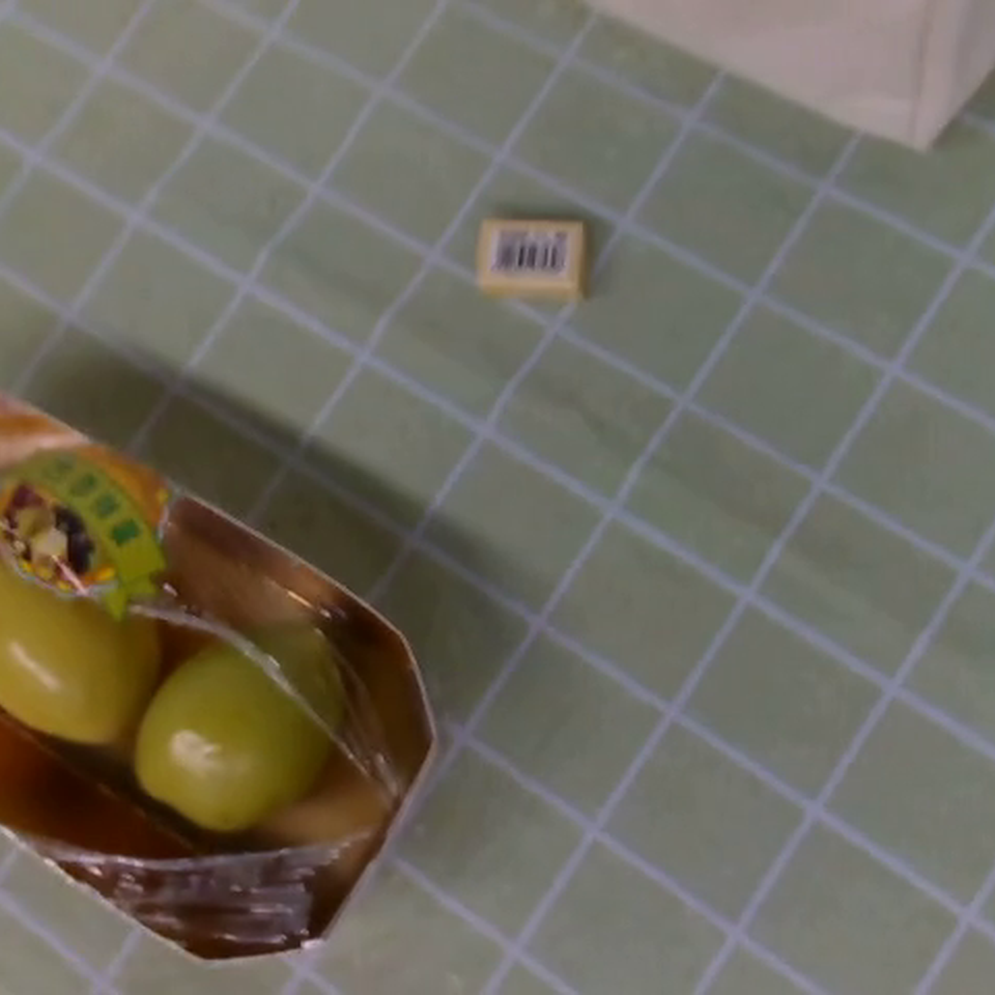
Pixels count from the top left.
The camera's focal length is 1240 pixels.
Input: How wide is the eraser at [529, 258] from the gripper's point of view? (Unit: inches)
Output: 1.3in
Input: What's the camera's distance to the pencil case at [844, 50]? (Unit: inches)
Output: 13.1in
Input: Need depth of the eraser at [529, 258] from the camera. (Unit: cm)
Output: 39.0cm
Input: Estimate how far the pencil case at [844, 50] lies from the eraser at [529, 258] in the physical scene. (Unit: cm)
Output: 11.2cm
